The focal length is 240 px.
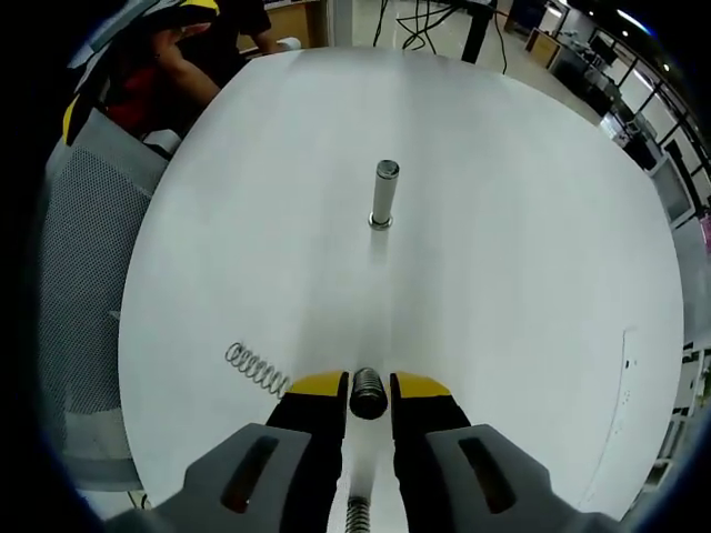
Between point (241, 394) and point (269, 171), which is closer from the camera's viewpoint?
point (241, 394)

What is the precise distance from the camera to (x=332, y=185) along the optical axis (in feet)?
0.566

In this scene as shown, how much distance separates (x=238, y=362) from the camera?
13.5 centimetres

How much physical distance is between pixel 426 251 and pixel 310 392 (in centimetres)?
11.7

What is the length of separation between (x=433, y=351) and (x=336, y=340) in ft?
0.206

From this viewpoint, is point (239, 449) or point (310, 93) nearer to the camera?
point (239, 449)

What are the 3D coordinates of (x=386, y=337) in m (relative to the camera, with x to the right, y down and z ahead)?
(0.013, 0.041, 0.143)

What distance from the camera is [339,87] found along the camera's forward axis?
0.216 meters

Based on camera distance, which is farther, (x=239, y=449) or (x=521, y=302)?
(x=521, y=302)

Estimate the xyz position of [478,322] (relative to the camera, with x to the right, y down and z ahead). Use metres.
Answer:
(0.077, 0.035, 0.146)

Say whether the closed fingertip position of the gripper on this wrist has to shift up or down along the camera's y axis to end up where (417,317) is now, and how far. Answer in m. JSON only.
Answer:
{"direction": "up", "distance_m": 0.032}

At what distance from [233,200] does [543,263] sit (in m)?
0.268

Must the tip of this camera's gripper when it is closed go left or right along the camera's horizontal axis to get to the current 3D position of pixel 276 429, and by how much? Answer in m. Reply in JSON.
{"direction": "left", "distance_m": 0.031}

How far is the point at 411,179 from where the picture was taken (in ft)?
0.577

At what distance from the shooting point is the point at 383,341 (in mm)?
142

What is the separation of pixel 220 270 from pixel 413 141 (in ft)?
0.644

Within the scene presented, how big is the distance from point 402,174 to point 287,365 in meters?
0.165

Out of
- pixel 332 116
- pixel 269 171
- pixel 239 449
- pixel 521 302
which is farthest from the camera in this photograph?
pixel 332 116

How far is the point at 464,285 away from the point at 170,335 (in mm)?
232

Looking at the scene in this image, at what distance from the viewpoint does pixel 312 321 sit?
145 millimetres

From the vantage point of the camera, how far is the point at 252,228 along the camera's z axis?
0.162m

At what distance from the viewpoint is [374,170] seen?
177 mm

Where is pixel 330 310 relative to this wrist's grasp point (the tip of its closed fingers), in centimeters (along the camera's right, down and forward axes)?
(-2.6, -3.7, 2.2)

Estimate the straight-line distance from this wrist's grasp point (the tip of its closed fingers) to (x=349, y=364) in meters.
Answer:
0.019

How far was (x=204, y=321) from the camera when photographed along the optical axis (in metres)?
0.142

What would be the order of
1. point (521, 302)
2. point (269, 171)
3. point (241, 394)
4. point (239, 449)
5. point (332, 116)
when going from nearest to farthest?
1. point (239, 449)
2. point (241, 394)
3. point (521, 302)
4. point (269, 171)
5. point (332, 116)

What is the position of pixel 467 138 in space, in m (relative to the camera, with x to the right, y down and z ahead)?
(0.102, -0.134, 0.194)
